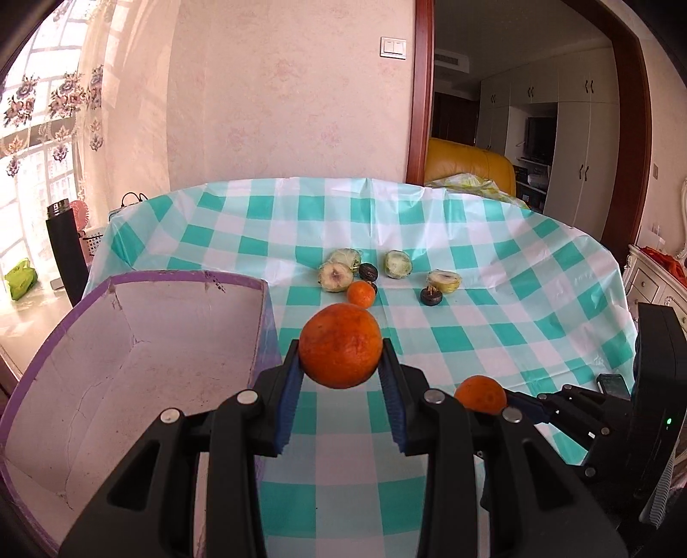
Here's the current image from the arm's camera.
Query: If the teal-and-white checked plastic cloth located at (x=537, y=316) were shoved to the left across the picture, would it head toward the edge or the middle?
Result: the middle
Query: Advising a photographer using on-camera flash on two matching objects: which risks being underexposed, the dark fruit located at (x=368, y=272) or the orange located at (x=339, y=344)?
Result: the dark fruit
